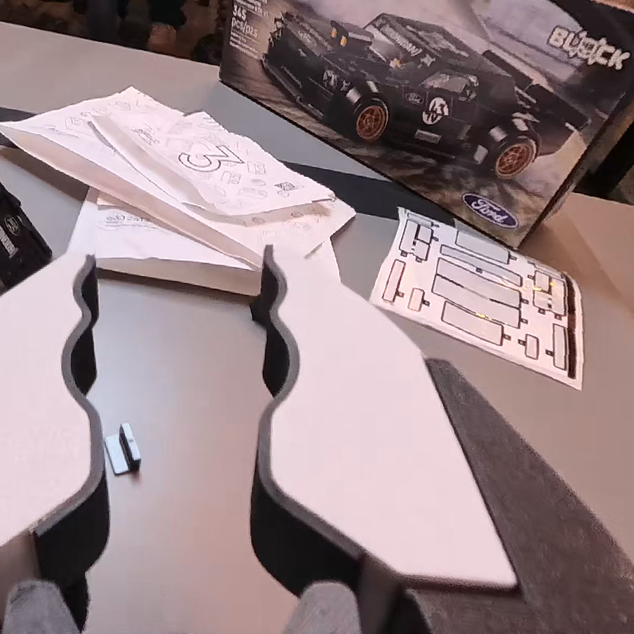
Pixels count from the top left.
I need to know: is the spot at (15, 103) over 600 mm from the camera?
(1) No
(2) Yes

(1)

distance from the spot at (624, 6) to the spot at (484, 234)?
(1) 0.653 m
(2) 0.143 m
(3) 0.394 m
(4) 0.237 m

(2)

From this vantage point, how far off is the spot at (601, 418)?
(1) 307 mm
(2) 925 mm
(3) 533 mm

(1)

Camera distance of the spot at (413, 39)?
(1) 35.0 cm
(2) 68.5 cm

(1)

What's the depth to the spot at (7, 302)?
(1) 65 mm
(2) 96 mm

(2)

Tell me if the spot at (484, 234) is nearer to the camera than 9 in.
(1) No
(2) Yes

(1)

